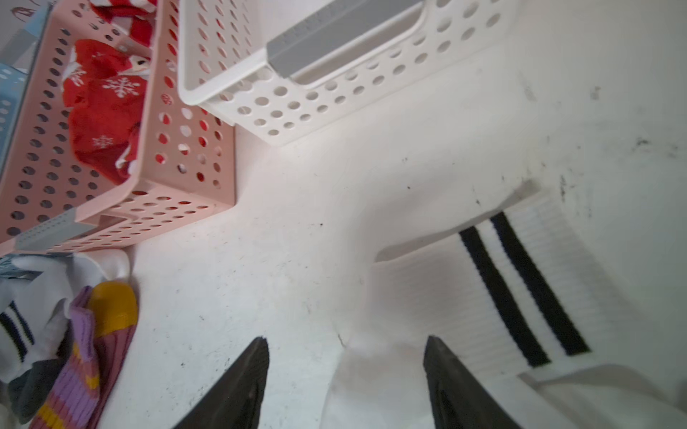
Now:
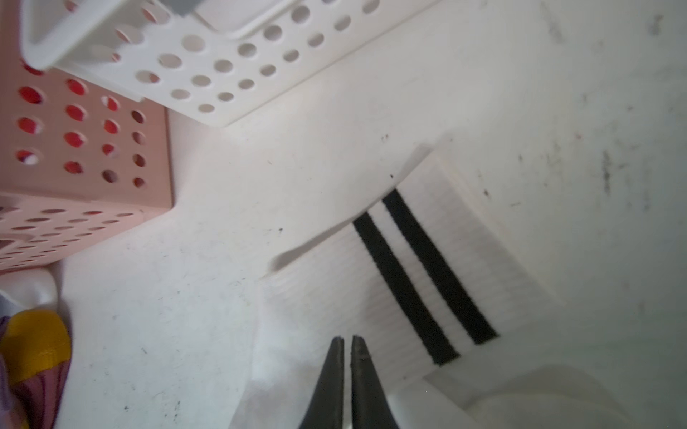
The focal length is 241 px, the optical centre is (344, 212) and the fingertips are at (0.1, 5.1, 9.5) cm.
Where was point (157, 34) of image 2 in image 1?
[260, 85]
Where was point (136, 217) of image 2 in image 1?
[207, 210]
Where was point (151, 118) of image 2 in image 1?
[225, 137]
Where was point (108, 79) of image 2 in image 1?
[220, 111]
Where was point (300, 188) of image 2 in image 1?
[339, 194]
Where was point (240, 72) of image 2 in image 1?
[303, 109]
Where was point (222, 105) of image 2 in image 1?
[285, 130]
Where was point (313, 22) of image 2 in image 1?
[359, 79]
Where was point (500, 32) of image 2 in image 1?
[491, 90]
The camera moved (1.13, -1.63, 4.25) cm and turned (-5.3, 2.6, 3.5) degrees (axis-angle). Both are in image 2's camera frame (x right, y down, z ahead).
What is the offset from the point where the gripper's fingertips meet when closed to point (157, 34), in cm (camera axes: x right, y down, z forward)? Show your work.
Match in image 1: (260, 85)
Lens distortion: small
With the camera's turn undone = (260, 85) rotated by (5.3, -2.6, -3.5) degrees = (234, 59)
Shift in x = 234 - 157 = 77 px
Pixels from centre = 234 - 344 = -110 px
Depth = (focal length × move right - pixels from centre × move ahead) / shift = (241 × 1.13 - (-110) × 4.25) / 77 = (272.33 - (-467.5)) / 77 = 739.83 / 77 = 9.6 cm
Right of the camera ≈ -7.5 cm
Down from the camera ≈ -6.6 cm
Offset = (right, down, depth) - fingertips = (-7.5, -6.6, 9.6) - (0.1, 5.1, 9.5) = (-7.6, -11.7, 0.1) cm
Would the fingertips close on that exact spot? no
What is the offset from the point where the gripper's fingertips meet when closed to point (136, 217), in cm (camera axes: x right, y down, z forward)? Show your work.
Match in image 1: (207, 210)
Lens distortion: small
With the camera's turn undone = (207, 210) rotated by (5.3, -2.6, -3.5) degrees = (191, 196)
Shift in x = 191 - 136 = 55 px
Pixels from centre = 191 - 344 = -153 px
Depth = (focal length × move right - pixels from centre × move ahead) / shift = (241 × 1.13 - (-153) × 4.25) / 55 = (272.33 - (-650.25)) / 55 = 922.58 / 55 = 16.8 cm
Right of the camera = (x - centre x) × depth / focal length = (136 - 344) × 16.8 / 241 = -14.5 cm
Down from the camera = (y - centre y) × depth / focal length = (217 - 212) × 16.8 / 241 = 0.3 cm
Offset = (right, down, depth) - fingertips = (-14.5, 0.3, 16.8) - (0.1, 5.1, 9.5) = (-14.6, -4.8, 7.3) cm
Would the fingertips close on that exact spot? no
